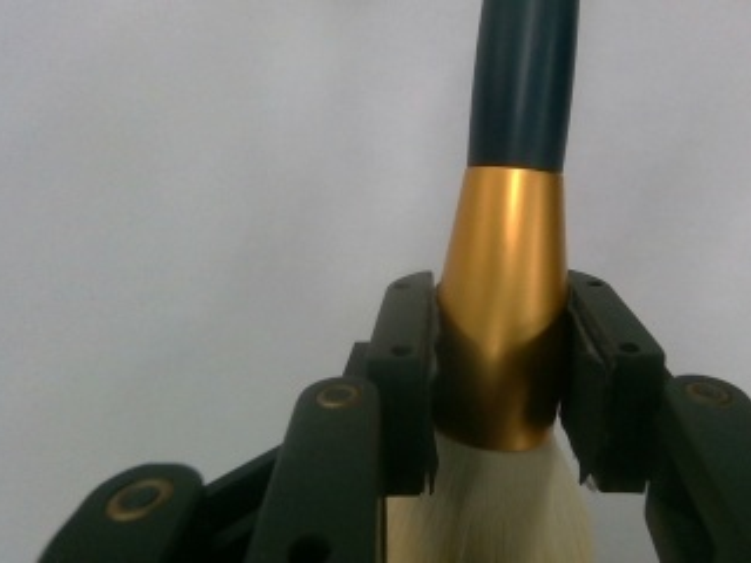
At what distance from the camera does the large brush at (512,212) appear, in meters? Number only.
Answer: 0.074
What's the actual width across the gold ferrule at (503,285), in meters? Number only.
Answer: 0.019
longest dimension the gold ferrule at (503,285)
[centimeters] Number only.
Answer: 4.1
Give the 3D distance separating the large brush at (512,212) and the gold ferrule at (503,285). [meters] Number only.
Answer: 0.011
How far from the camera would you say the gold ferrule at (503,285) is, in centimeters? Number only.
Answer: 7.4
